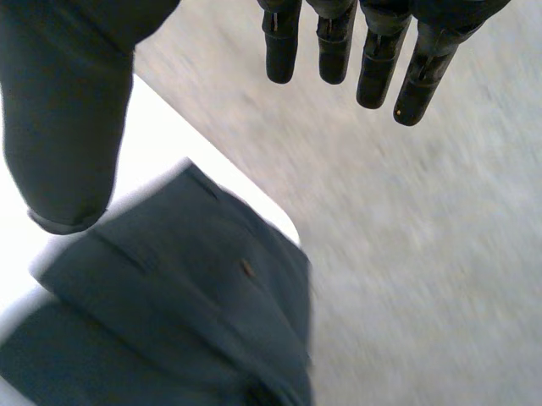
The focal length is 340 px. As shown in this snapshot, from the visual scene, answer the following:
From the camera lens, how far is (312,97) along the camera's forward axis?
0.568 metres

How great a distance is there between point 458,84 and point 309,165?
0.272 meters

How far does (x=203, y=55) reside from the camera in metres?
0.567

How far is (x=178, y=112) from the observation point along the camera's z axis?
0.611 m

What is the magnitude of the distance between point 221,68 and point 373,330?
0.631 meters

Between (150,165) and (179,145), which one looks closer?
(150,165)

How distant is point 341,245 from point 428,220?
169 millimetres

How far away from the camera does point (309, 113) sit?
0.579m

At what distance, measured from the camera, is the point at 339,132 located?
1.917 feet

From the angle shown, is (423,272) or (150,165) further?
(423,272)

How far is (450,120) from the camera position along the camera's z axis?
0.550 metres

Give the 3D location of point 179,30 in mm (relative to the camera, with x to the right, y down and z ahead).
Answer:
(-148, -286, 557)

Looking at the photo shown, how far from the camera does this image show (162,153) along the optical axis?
0.471 metres

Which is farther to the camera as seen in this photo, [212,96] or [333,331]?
[333,331]

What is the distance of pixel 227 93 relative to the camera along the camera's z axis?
586mm

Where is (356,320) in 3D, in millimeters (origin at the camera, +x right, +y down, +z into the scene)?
(198, 269, 740)

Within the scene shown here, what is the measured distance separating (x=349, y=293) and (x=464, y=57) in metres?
0.487

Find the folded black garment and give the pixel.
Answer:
[187,288]
